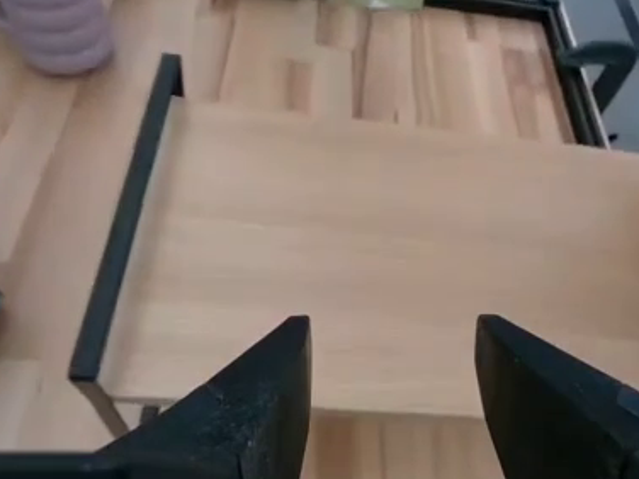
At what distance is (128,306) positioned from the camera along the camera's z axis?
0.283 metres

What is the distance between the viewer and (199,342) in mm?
278

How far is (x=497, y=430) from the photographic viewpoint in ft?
0.307

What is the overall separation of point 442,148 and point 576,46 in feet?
1.295

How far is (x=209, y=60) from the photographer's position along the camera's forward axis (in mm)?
603

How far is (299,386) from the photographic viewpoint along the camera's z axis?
90 millimetres

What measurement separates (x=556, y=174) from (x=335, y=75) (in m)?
0.314

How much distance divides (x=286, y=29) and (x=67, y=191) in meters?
0.314

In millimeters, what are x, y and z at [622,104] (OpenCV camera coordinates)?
(1208, -538, 2120)

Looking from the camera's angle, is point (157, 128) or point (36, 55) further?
point (36, 55)

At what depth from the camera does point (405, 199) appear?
34.3 cm

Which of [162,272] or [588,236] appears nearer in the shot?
[162,272]

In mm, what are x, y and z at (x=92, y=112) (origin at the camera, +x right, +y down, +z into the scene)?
(-218, -122, 542)

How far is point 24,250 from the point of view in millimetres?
456

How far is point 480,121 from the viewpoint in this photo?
1.977ft

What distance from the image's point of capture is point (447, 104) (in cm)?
61.0

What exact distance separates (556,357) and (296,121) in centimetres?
30.5

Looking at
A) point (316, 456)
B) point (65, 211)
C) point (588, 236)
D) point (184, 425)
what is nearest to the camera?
point (184, 425)

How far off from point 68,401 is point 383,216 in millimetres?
258

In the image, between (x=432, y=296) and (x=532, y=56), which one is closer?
(x=432, y=296)

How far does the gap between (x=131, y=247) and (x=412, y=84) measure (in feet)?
1.431

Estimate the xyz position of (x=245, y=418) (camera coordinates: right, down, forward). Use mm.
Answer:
(-9, 21, 65)

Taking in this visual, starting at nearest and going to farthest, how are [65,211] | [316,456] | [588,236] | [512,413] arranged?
[512,413]
[588,236]
[316,456]
[65,211]
